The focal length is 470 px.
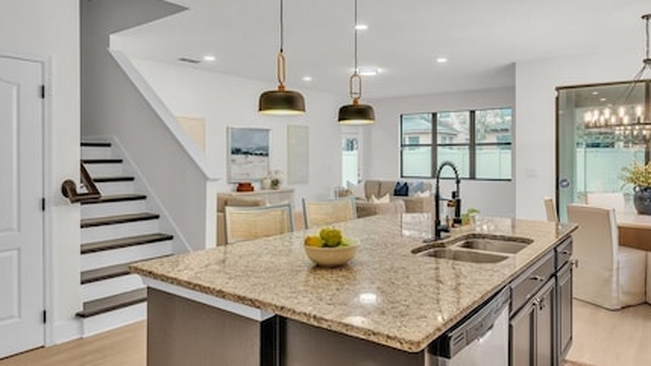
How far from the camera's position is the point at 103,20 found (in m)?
5.37

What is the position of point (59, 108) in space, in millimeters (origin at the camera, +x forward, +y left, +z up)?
(3625, 1902, 552)

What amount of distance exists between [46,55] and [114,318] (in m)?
2.02

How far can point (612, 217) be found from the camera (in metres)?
3.73

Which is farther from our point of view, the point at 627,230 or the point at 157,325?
the point at 627,230

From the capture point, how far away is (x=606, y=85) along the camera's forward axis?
5.55 meters

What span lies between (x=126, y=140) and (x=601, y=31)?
5.20 meters

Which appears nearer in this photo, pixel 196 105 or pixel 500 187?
pixel 196 105

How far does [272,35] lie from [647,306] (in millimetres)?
4631

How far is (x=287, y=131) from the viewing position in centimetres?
887

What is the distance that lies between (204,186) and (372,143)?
6471 mm

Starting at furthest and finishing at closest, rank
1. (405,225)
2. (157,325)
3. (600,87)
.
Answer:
(600,87) > (405,225) > (157,325)

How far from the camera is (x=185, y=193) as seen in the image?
4664 mm

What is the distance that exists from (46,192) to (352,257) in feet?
8.47

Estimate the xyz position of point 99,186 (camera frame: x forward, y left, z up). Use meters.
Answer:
(4.97, 2.22, -0.01)

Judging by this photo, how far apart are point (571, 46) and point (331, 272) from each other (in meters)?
4.76

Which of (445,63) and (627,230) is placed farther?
(445,63)

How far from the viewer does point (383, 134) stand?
1036 centimetres

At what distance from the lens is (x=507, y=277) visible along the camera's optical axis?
1808 mm

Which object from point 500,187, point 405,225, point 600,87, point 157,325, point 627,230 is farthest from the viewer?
point 500,187

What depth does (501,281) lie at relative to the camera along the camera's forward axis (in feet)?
5.73

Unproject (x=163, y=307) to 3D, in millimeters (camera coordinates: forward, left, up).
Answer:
(2084, 663, -513)

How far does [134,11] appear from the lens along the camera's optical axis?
16.3ft
